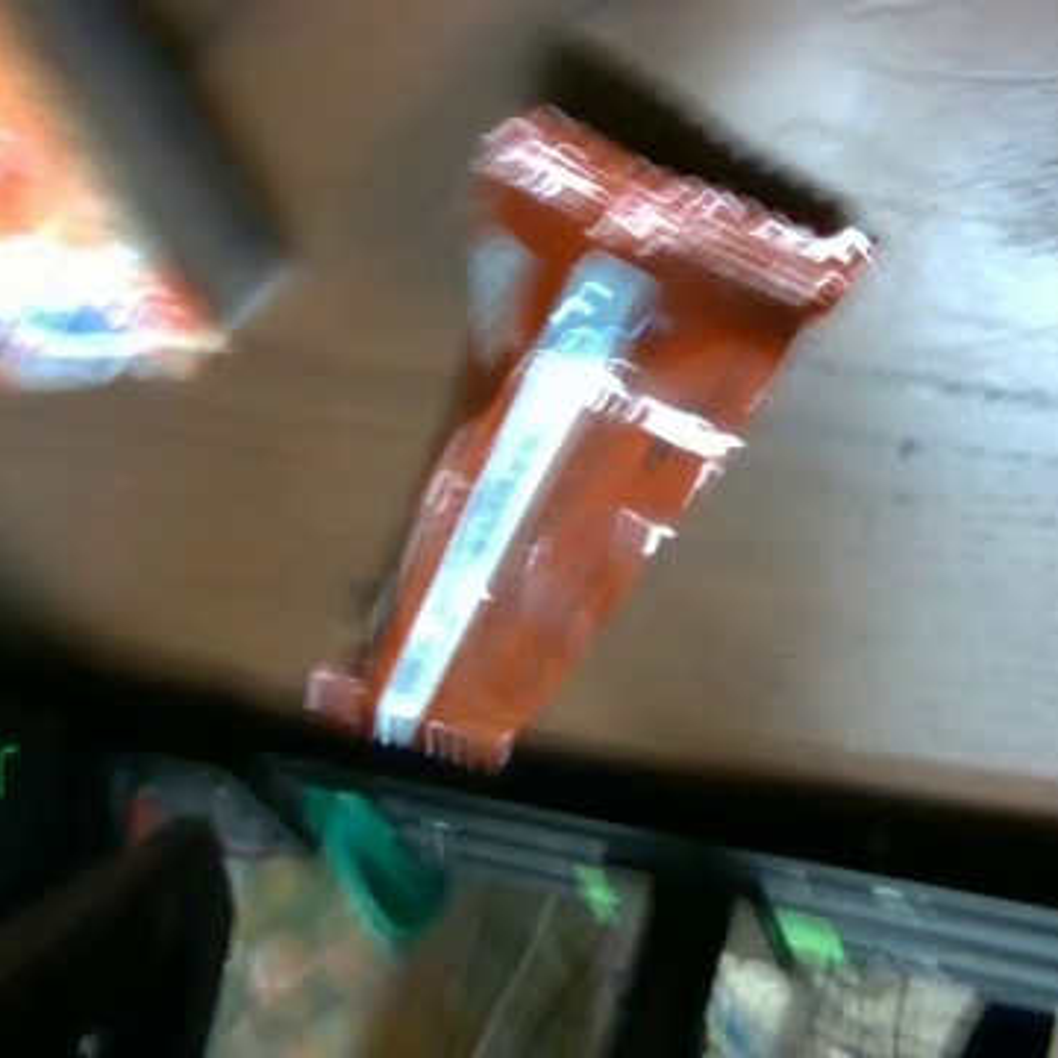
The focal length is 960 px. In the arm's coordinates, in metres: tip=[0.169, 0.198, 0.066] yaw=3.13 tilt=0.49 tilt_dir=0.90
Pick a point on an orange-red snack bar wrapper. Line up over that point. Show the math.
Orange-red snack bar wrapper: at (650, 283)
Spot straight below the gripper: (816, 385)
Error right in the picture ≈ -0.023 m
Error up in the picture ≈ 0.021 m
Picture right, in the arm's axes = (cos(yaw), sin(yaw)) = (cos(3.13), sin(3.13)) = (-1.000, 0.012)
Picture up, in the arm's axes = (-sin(yaw), cos(yaw)) = (-0.012, -1.000)
Move = error right × picture right + error up × picture up = -0.023 × (-1.000, 0.012) + 0.021 × (-0.012, -1.000) = (0.023, -0.021) m
New position = tip + move = (0.169, 0.198) + (0.023, -0.021) = (0.192, 0.177) m
Length of the move = √(0.023² + (-0.021)²) = 0.031 m
Lined up already (within 0.02 m)? 0.031 ≥ 0.02, so no
